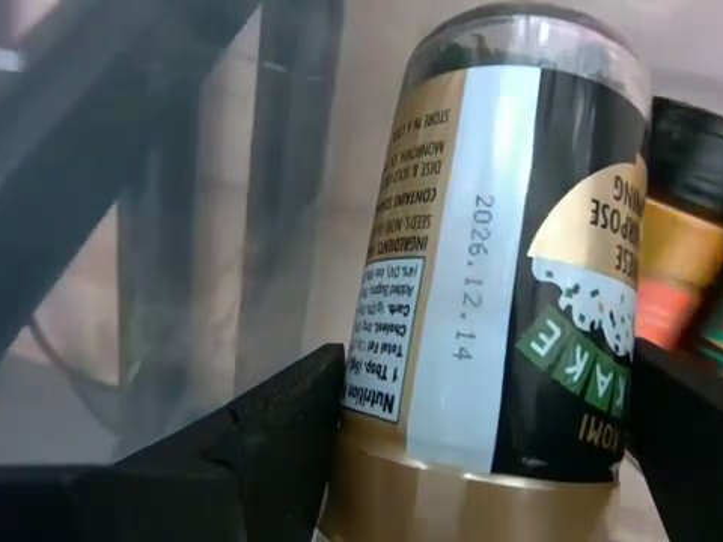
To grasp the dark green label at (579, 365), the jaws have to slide right.
